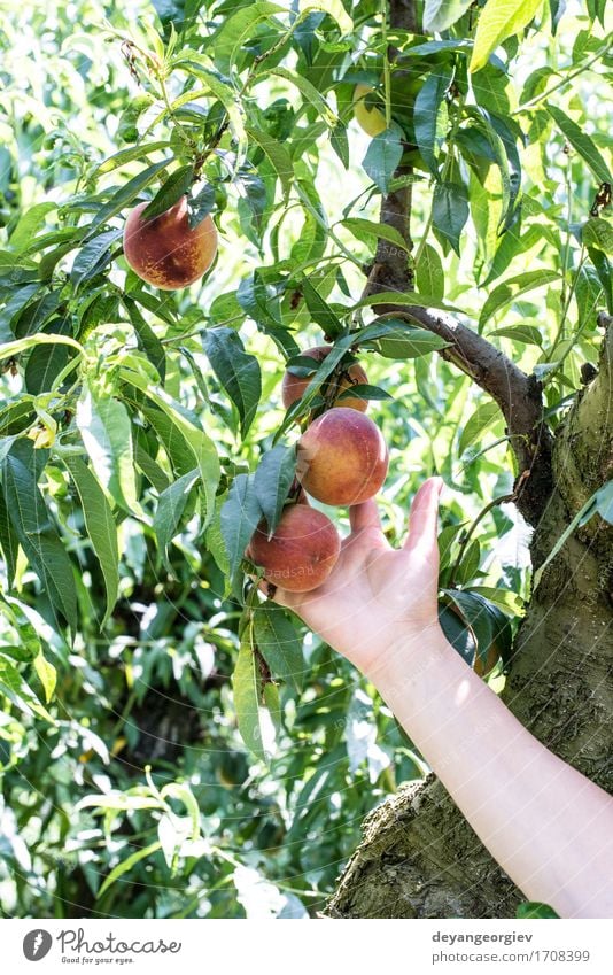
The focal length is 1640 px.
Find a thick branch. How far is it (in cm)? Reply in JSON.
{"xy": [502, 391], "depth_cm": 135.7}
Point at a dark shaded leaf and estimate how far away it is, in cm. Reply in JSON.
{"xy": [234, 371], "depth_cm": 124.1}
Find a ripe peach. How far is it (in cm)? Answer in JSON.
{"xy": [342, 457], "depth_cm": 120.7}
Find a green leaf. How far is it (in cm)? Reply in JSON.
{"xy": [97, 526], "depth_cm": 113.4}
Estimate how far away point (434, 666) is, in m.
1.19
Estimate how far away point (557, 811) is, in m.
1.14
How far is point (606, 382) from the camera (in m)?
1.19
